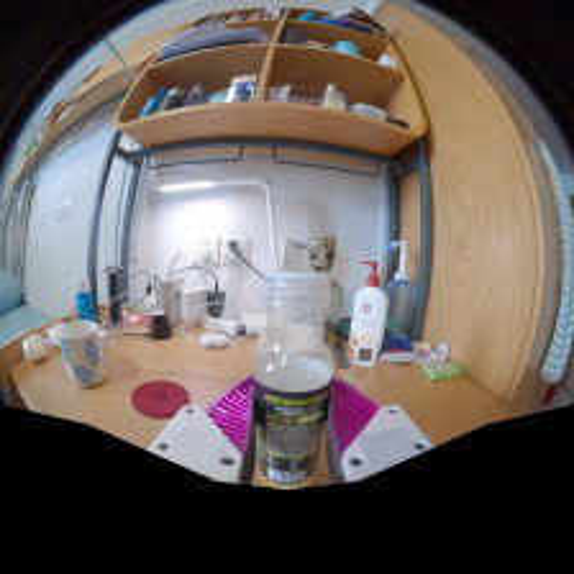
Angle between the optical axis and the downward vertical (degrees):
83
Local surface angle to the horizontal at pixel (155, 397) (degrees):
0
